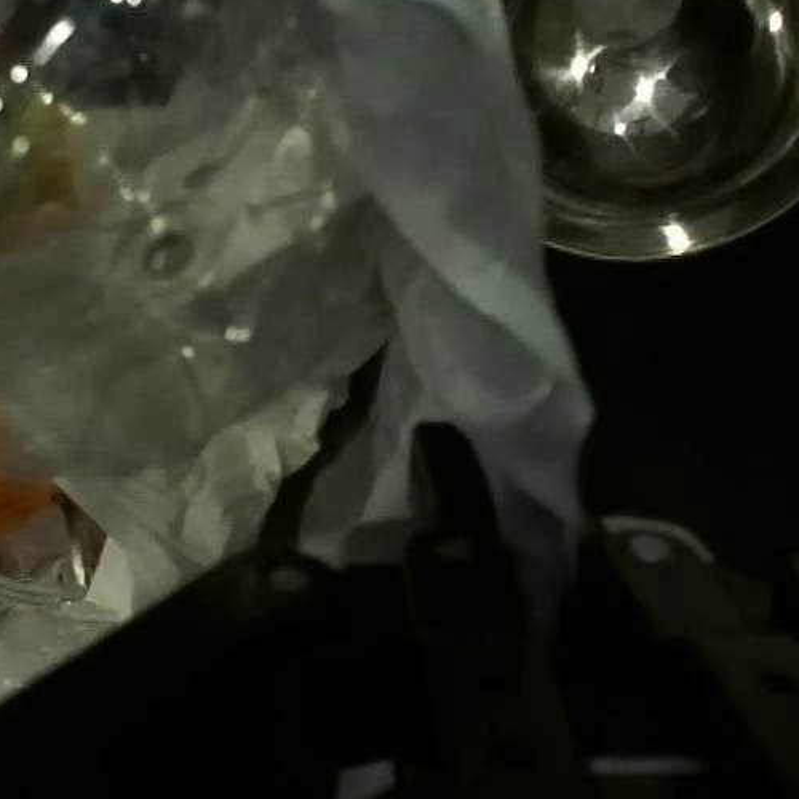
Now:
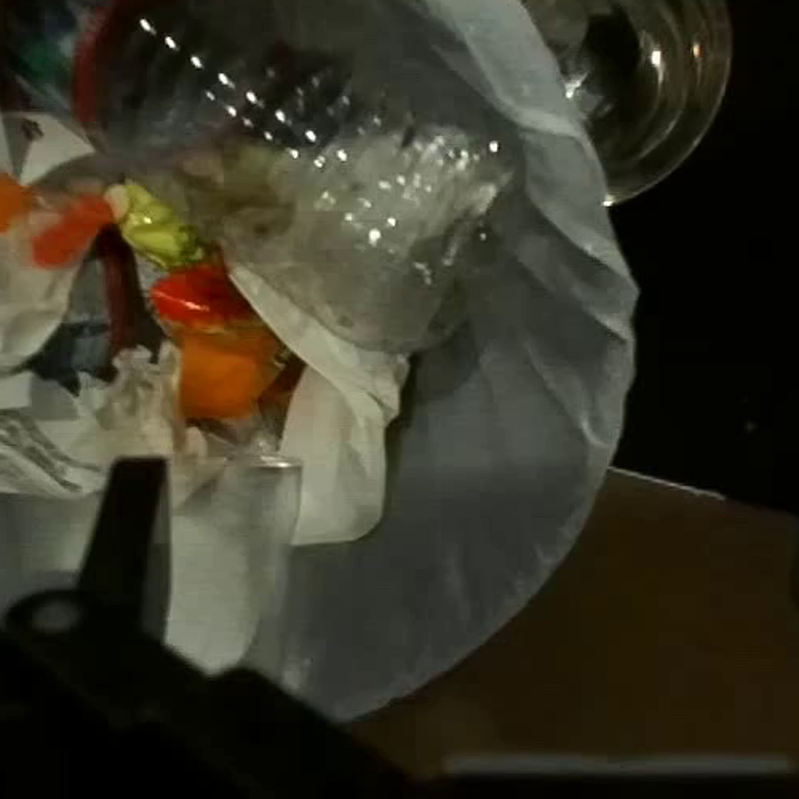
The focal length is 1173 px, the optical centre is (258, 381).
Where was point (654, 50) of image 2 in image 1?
[774, 27]
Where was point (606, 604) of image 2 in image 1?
hidden
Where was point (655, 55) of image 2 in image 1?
[776, 25]
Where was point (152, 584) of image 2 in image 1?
on the gripper
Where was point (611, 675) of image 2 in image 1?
out of view
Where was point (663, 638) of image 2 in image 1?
out of view
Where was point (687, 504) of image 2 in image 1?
hidden
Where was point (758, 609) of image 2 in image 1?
out of view
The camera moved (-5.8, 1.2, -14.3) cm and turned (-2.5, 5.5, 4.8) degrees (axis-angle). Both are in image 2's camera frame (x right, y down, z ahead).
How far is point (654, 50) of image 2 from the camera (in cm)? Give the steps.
In image 1: (774, 27)
Lens distortion: small
With the camera's turn undone = (774, 27) rotated by (2.5, -5.5, -4.8) degrees = (619, -53)
Shift in y = -53 - 50 = -103 px
Pixels from centre = -53 - 381 = -434 px
Depth = (focal length * move down - pixels from centre * move ahead) / shift = (1173 * 1.2 - (-434) * (-14.3)) / (-103) = (1407.6 - 6206.2) / (-103) = -4798.6 / (-103) = 46.6 cm
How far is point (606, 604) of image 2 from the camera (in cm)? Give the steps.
In image 1: hidden, so can't triangulate
Estimated depth ≈ 68.3 cm
